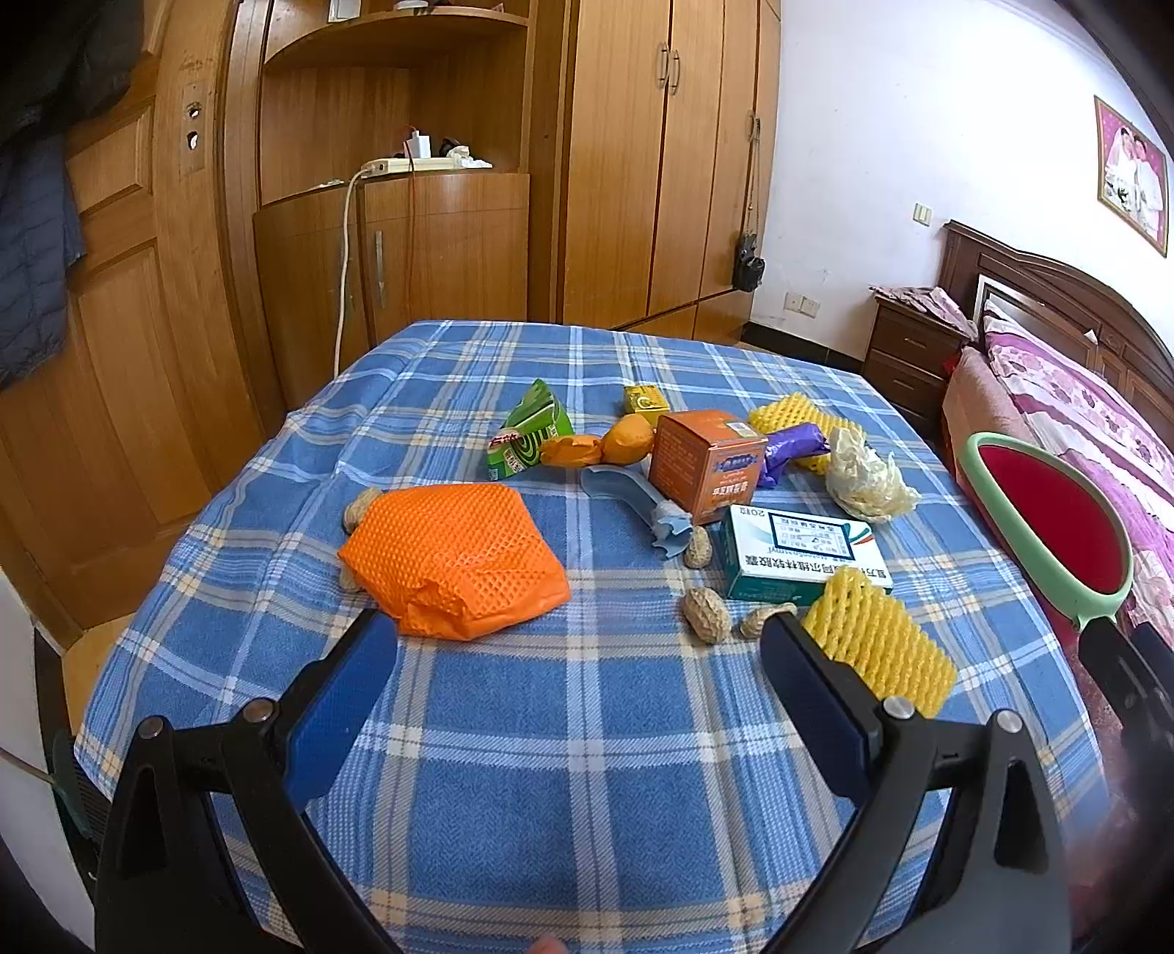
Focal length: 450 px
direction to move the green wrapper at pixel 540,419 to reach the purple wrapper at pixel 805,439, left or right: right
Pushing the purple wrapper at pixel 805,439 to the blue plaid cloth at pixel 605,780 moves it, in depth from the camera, closer
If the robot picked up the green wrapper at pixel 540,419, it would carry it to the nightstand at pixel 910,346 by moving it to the right in the frame.
